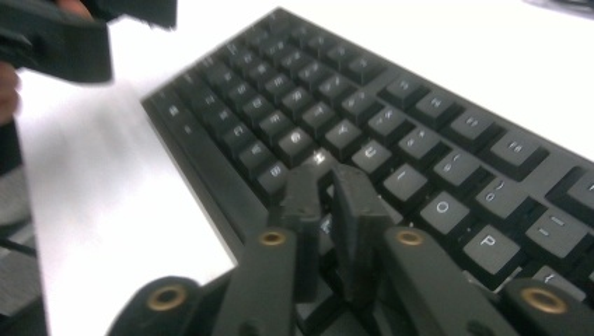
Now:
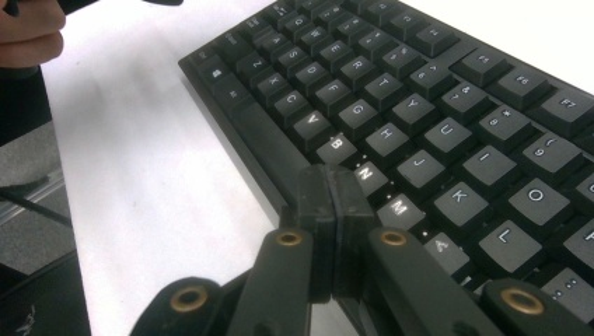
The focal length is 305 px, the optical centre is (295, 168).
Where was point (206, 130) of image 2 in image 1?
[167, 164]
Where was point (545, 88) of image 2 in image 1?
[455, 109]
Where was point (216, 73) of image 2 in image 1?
[173, 110]
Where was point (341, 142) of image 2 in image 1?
[279, 169]
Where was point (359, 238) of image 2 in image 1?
on the gripper
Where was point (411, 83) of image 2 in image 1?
[342, 110]
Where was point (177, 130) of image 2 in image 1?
[140, 166]
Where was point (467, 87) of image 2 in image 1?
[389, 112]
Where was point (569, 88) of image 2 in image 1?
[474, 108]
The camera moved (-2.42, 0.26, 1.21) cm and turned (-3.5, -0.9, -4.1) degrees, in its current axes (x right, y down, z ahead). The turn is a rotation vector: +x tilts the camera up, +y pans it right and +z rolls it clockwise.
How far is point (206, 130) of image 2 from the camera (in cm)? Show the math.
Match in image 1: (167, 164)
Lens distortion: small
Without the rotation = (167, 164) rotated by (3.5, 0.9, 4.1) degrees = (173, 136)
Parallax in x = 173 - 206 = -33 px
Pixels from centre = 173 - 295 = -122 px
Depth = (focal length * move right - pixels from centre * move ahead) / parallax = (305 * (-2.42) - (-122) * 1.21) / (-33) = (-738.1 - (-147.62)) / (-33) = -590.48 / (-33) = 17.9 cm
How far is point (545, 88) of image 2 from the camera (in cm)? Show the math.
Match in image 1: (455, 109)
Lens distortion: small
Without the rotation = (455, 109) rotated by (3.5, 0.9, 4.1) degrees = (468, 101)
Parallax in x = 468 - 545 = -77 px
Pixels from centre = 468 - 295 = 173 px
Depth = (focal length * move right - pixels from centre * move ahead) / parallax = (305 * (-2.42) - 173 * 1.21) / (-77) = (-738.1 - 209.33) / (-77) = -947.43 / (-77) = 12.3 cm
